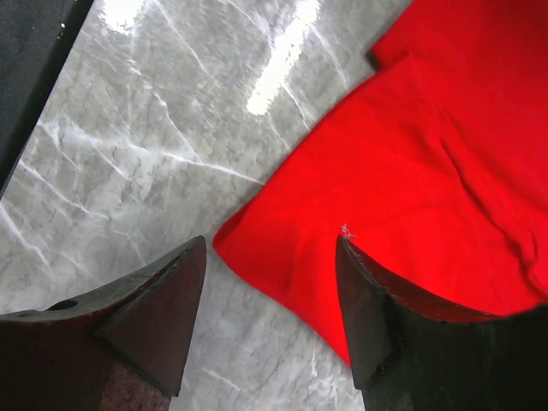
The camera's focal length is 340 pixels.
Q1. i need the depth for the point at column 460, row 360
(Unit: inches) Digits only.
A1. 1.9

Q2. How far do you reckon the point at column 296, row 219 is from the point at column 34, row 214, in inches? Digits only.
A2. 4.7

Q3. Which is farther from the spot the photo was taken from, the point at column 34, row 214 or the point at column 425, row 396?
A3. point at column 34, row 214

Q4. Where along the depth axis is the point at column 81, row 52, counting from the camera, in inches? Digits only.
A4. 5.3

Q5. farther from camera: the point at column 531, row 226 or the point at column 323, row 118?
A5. point at column 531, row 226

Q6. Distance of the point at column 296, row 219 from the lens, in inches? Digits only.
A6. 7.1

